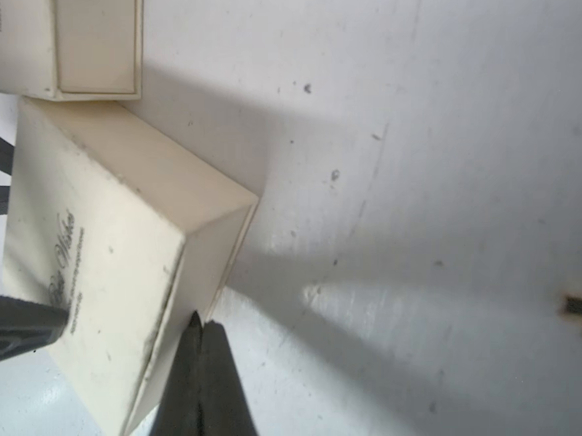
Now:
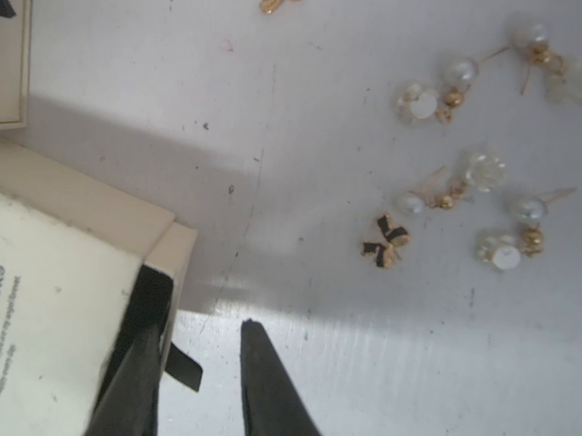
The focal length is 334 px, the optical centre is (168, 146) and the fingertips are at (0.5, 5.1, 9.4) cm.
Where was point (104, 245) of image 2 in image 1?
[149, 210]
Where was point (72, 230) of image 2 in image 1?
[122, 188]
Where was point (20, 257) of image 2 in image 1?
[83, 209]
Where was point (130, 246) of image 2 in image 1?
[176, 218]
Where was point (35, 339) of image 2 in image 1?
[95, 294]
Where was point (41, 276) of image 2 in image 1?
[99, 232]
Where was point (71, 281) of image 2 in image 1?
[121, 243]
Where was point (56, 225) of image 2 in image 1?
[110, 180]
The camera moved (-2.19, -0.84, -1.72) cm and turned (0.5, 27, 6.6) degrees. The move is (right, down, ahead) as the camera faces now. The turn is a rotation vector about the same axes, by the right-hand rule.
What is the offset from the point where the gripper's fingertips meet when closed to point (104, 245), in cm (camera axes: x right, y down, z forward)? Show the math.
In image 1: (149, 210)
Lens distortion: small
Without the rotation = (149, 210) rotated by (-0.5, -27, -6.6) degrees = (-17, 235)
Shift in x = -17 - 104 = -121 px
Pixels from centre = -17 - 168 = -185 px
Depth = (focal length * move right - pixels from centre * move ahead) / shift = (334 * (-2.19) - (-185) * (-1.72)) / (-121) = (-731.46 - 318.2) / (-121) = -1049.66 / (-121) = 8.7 cm
Right of the camera: about -1.7 cm
Down from the camera: about 2.4 cm
Offset = (right, down, depth) - fingertips = (-1.7, 2.4, 8.7) - (0.5, 5.1, 9.4) = (-2.2, -2.7, -0.7) cm
Between the fingers? no
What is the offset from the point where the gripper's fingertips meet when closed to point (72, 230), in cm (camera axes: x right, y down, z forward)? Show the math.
In image 1: (122, 188)
Lens distortion: small
Without the rotation = (122, 188) rotated by (-0.5, -27, -6.6) degrees = (-57, 216)
Shift in x = -57 - 72 = -129 px
Pixels from centre = -57 - 168 = -225 px
Depth = (focal length * move right - pixels from centre * move ahead) / shift = (334 * (-2.19) - (-225) * (-1.72)) / (-129) = (-731.46 - 387) / (-129) = -1118.46 / (-129) = 8.7 cm
Right of the camera = (x - centre x) * depth / focal length = (72 - 168) * 8.7 / 334 = -2.5 cm
Down from the camera = (y - centre y) * depth / focal length = (230 - 146) * 8.7 / 334 = 2.2 cm
Offset = (right, down, depth) - fingertips = (-2.5, 2.2, 8.7) - (0.5, 5.1, 9.4) = (-3.0, -2.9, -0.7) cm
Between the fingers? no
